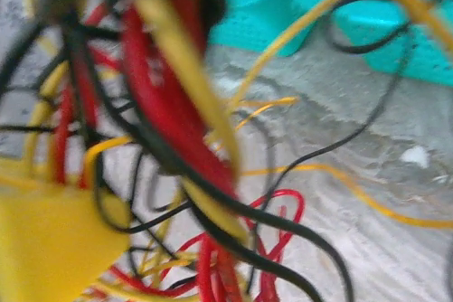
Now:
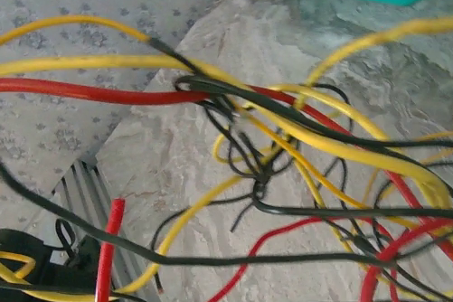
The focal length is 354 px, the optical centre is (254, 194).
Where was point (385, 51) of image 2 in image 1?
[275, 91]
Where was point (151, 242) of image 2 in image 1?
hidden
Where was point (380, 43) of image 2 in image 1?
[270, 86]
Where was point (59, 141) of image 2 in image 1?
out of view
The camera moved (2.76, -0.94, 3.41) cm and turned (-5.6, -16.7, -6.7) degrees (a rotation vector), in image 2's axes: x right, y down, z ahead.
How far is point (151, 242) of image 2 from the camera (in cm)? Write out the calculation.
Same point in image 1: hidden, so can't triangulate
Depth by eye ≈ 40.1 cm
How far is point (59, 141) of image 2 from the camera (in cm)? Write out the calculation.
Same point in image 1: out of view, so can't triangulate
Depth by eye ≈ 60.7 cm
